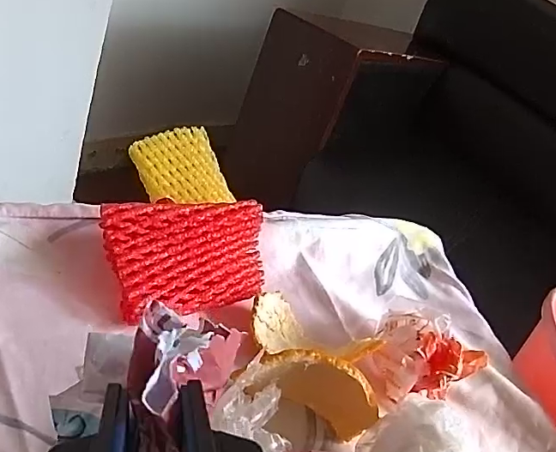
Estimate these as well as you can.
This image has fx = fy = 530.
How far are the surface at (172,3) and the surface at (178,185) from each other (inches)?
38 in.
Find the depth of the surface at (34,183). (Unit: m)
0.85 m.
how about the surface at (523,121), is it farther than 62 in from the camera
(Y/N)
N.
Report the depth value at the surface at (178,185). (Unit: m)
0.32 m.
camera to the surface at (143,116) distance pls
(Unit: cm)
129 cm.
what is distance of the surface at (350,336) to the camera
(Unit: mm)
327 mm.
